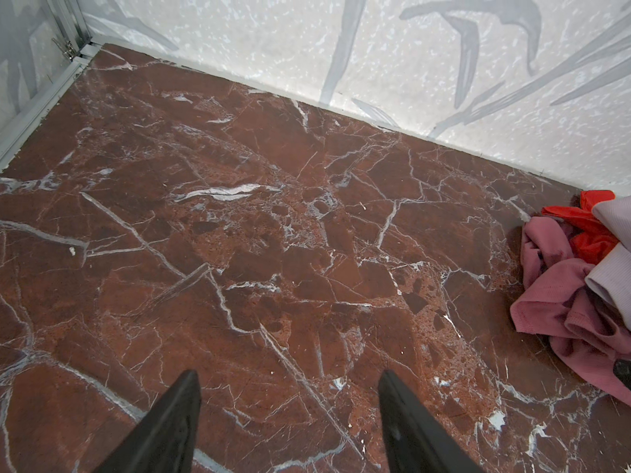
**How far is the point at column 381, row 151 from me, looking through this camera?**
16.5 in

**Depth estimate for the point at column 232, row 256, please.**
11.0 in

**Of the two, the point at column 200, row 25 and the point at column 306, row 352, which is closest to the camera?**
The point at column 306, row 352

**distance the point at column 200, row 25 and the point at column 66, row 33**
7.6 in

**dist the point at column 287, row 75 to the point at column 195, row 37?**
5.7 in

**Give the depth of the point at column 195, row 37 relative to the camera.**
15.0 in

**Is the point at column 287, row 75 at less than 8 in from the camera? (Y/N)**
N

